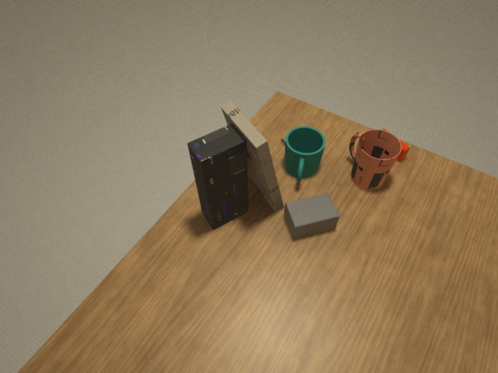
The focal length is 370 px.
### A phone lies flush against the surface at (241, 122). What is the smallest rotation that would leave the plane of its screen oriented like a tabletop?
Around 13°

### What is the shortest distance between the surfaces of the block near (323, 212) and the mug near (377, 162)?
Around 89 millimeters

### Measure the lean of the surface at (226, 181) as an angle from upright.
Around 0°

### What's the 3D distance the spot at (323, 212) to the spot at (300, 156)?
Around 127 millimeters

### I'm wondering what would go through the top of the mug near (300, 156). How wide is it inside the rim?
Around 73 millimeters

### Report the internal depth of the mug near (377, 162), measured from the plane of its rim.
Around 104 millimeters

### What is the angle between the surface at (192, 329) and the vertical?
Around 90°

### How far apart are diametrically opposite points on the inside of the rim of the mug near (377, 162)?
Around 80 millimeters

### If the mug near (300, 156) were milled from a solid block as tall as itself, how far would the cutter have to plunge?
Around 78 millimeters

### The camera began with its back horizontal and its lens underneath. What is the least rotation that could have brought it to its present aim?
Around 37°

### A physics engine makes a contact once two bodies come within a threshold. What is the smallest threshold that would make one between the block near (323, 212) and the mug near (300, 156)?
Around 50 millimeters

